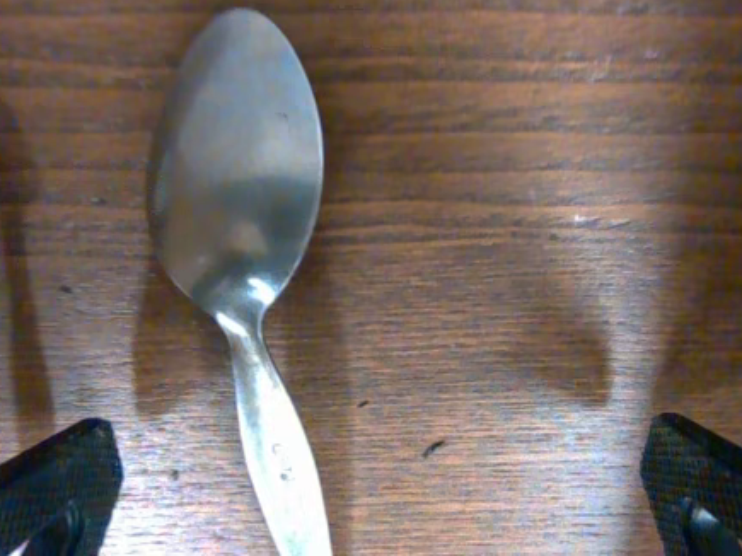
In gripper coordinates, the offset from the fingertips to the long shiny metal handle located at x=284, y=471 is 0.017 m to the left, 0.005 m down and 0.001 m back.
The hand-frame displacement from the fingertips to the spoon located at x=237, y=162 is 0.021 m to the left, 0.047 m up and 0.010 m forward.
